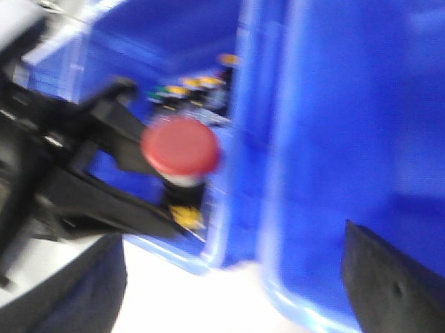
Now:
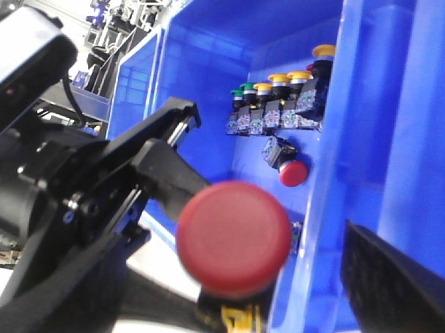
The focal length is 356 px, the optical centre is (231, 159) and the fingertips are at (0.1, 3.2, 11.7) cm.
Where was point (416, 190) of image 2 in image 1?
[294, 138]
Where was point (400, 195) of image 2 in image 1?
[286, 141]
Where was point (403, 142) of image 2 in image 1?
[286, 107]
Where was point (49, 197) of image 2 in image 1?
[32, 135]
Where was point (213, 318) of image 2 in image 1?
[163, 211]
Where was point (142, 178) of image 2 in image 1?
[100, 130]
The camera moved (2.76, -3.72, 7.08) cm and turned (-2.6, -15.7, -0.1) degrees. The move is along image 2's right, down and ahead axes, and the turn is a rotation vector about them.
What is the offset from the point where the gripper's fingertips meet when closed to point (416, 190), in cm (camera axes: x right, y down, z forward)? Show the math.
Same point in image 1: (294, 138)
Lens distortion: small
Corrected for the turn = (294, 138) rotated by (2.6, 15.7, 0.1) degrees = (403, 119)
Disparity in y = 119 − 190 = -71 px
Pixels from centre = 119 − 159 = -40 px
Depth = (focal length × move down − pixels from centre × move ahead) ÷ disparity = (356 × (-3.72) − (-40) × 7.08) ÷ (-71) = (-1324.32 − (-283.2)) ÷ (-71) = -1041.12 ÷ (-71) = 14.7 cm
Right of the camera = (x − centre x) × depth ÷ focal length = (416 − 231) × 14.7 ÷ 356 = 7.6 cm
Down from the camera = (y − centre y) × depth ÷ focal length = (190 − 159) × 14.7 ÷ 356 = 1.3 cm
From the fingertips = (right, down, depth) − fingertips = (7.6, 1.3, 14.7) − (0.1, 3.2, 11.7) = (7.5, -1.9, 3.0) cm
If I closed now, would that point be between the fingertips? no
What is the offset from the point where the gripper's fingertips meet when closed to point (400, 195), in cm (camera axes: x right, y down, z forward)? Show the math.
Same point in image 1: (286, 141)
Lens distortion: small
Corrected for the turn = (286, 141) rotated by (2.6, 15.7, 0.1) degrees = (394, 123)
Disparity in y = 123 − 195 = -72 px
Pixels from centre = 123 − 159 = -36 px
Depth = (focal length × move down − pixels from centre × move ahead) ÷ disparity = (356 × (-3.72) − (-36) × 7.08) ÷ (-72) = (-1324.32 − (-254.88)) ÷ (-72) = -1069.44 ÷ (-72) = 14.9 cm
Right of the camera = (x − centre x) × depth ÷ focal length = (400 − 231) × 14.9 ÷ 356 = 7.1 cm
Down from the camera = (y − centre y) × depth ÷ focal length = (195 − 159) × 14.9 ÷ 356 = 1.5 cm
From the fingertips = (right, down, depth) − fingertips = (7.1, 1.5, 14.9) − (0.1, 3.2, 11.7) = (7.0, -1.7, 3.2) cm
If I closed now, would that point be between the fingertips? no
